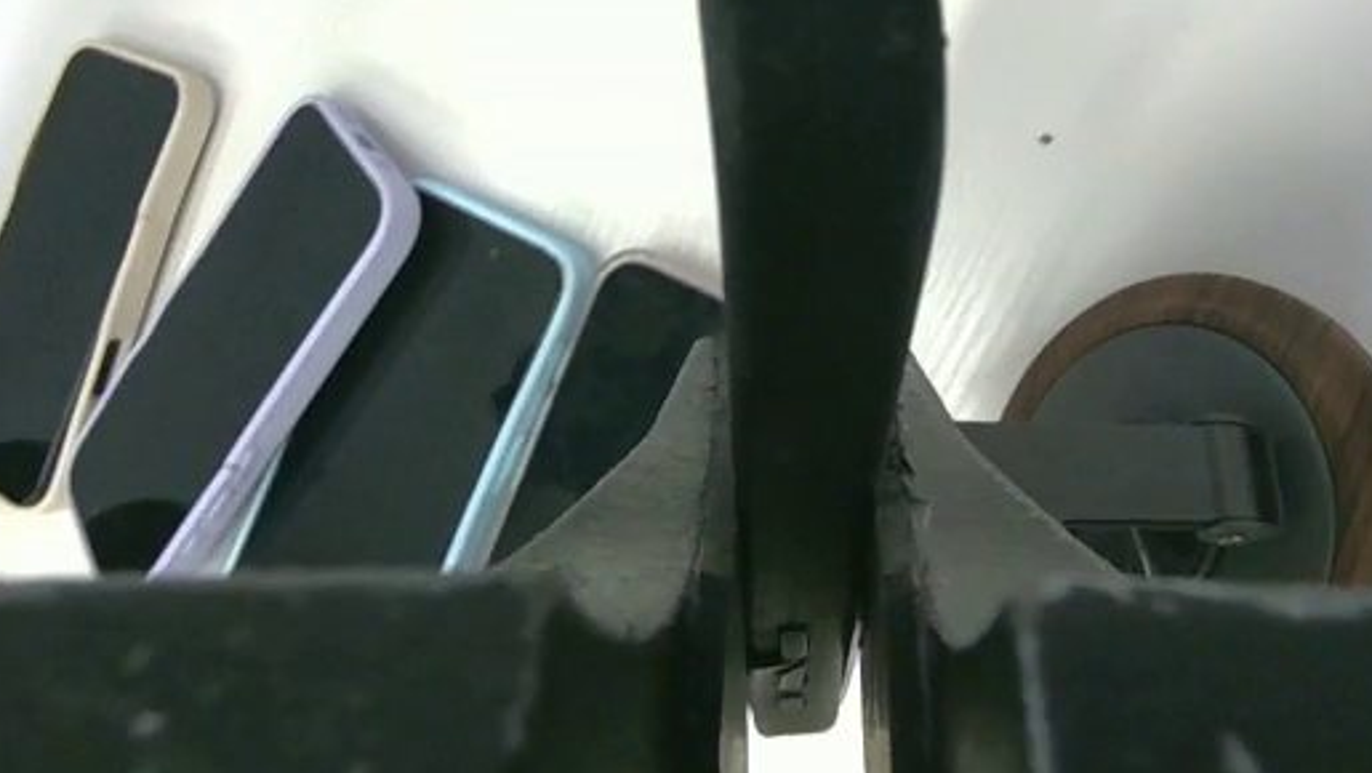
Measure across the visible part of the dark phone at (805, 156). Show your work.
True span: about 1.4 cm
Endpoints: (715, 163), (943, 147)
Span in pixels = sqrt((943 - 715)^2 + (163 - 147)^2) = 229 px
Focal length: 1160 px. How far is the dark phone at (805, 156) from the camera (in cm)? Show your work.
Distance = focal length * true span / span in pixels = 1160 * 1.4 / 229 = 7.1 cm
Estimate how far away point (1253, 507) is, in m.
0.20
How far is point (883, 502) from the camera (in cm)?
9.2
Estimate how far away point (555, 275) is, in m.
0.30
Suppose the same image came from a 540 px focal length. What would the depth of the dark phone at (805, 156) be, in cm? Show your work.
Distance = focal length * true span / span in pixels = 540 * 1.4 / 229 = 3.3 cm
